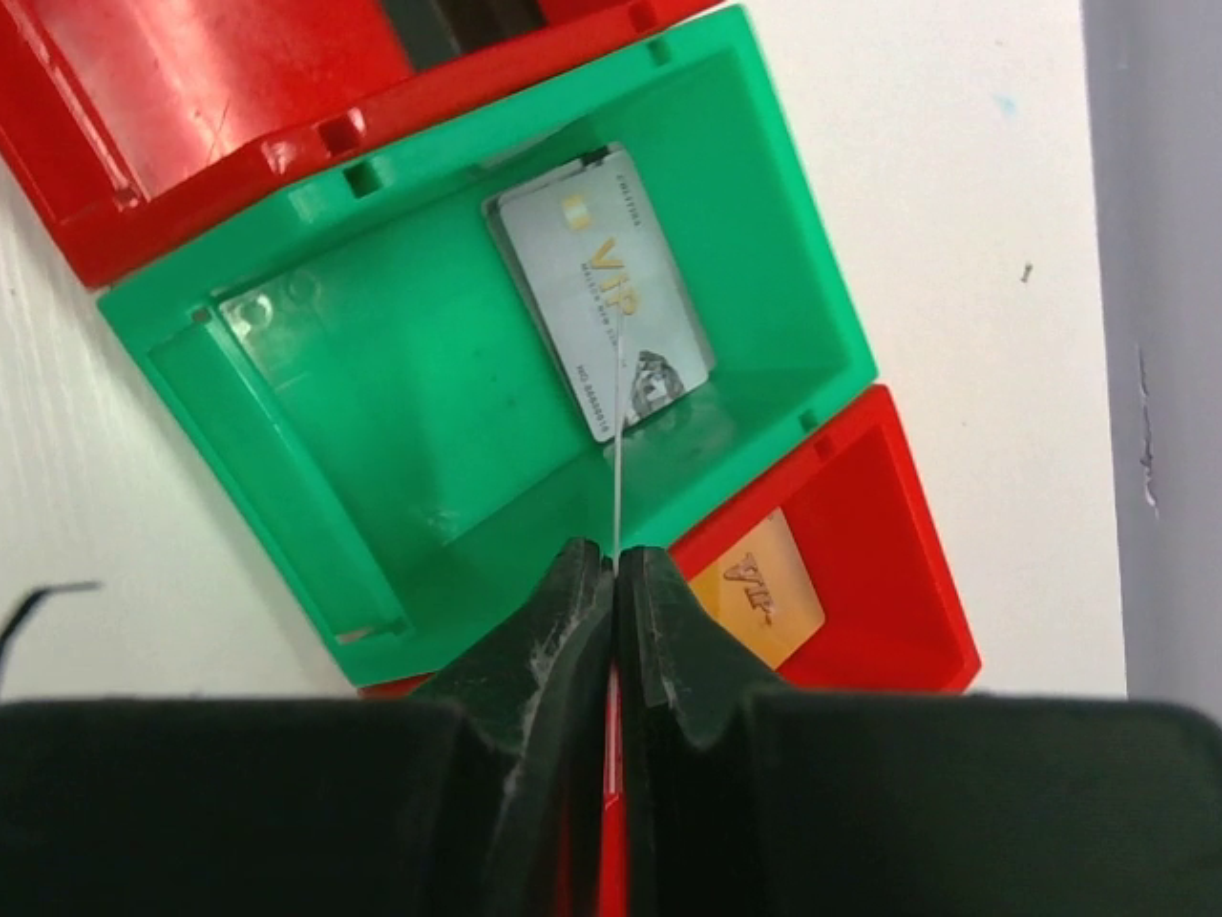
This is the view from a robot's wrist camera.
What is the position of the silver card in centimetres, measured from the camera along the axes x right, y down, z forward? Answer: [-0.9, -4.8, 28.3]
